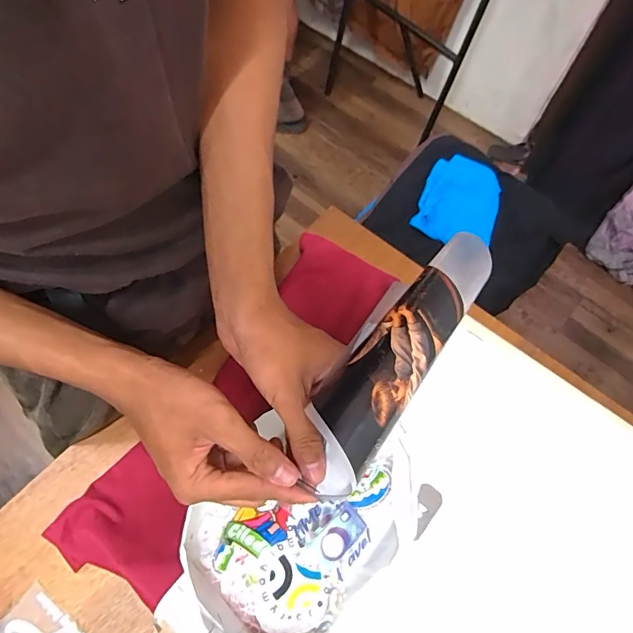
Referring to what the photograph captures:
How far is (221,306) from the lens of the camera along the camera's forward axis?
0.326 metres

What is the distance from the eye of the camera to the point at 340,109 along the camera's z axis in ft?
6.468

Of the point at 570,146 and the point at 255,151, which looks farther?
the point at 570,146

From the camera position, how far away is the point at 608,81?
1.485m

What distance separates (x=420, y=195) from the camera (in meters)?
1.005

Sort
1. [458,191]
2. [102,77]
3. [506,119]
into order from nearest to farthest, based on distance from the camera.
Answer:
1. [102,77]
2. [458,191]
3. [506,119]

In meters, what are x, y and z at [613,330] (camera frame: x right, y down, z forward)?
(1.058, 0.049, 1.607)

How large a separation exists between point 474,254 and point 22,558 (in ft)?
1.897

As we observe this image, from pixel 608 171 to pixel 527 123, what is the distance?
38.0 cm

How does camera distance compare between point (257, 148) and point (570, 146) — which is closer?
point (257, 148)

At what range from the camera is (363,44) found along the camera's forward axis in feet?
6.628

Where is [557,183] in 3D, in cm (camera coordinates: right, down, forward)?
(93.7, -51.6, 175.5)

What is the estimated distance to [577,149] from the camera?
5.443 ft

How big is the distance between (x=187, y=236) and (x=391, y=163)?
5.452ft

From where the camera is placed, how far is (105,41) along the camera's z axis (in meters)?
0.205

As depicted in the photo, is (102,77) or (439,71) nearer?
(102,77)

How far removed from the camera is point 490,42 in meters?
1.708

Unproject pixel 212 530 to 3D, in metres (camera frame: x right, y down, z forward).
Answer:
(-0.087, 0.179, 0.378)

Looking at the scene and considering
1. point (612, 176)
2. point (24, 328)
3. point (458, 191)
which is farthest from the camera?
point (612, 176)

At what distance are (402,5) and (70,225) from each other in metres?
1.902

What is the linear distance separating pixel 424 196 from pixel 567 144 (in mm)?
1044

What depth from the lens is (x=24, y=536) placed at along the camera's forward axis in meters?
0.522

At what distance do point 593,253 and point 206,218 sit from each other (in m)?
1.824
